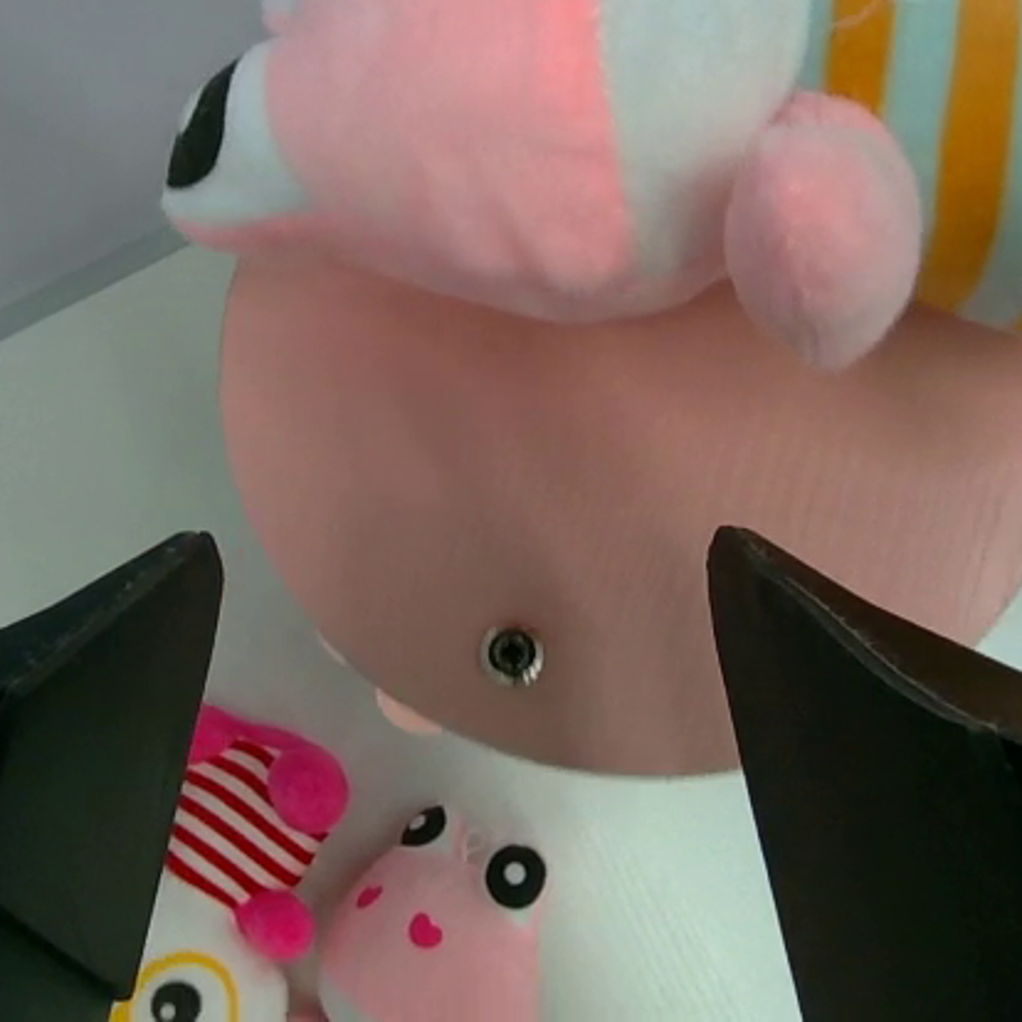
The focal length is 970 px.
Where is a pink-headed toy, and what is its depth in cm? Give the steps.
Position in the image: (433, 934)
Edges: (334, 913), (539, 913)
Size in the image = 539 − 334 = 205 px
Physical size ≈ 9.6 cm
Distance = focal length × physical size / size in the image = 970 × 9.6 / 205 = 45.4 cm
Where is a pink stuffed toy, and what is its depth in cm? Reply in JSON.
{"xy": [571, 77], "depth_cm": 13.1}
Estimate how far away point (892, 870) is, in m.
0.084
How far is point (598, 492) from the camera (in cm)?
19.3
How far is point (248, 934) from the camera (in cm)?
43.8
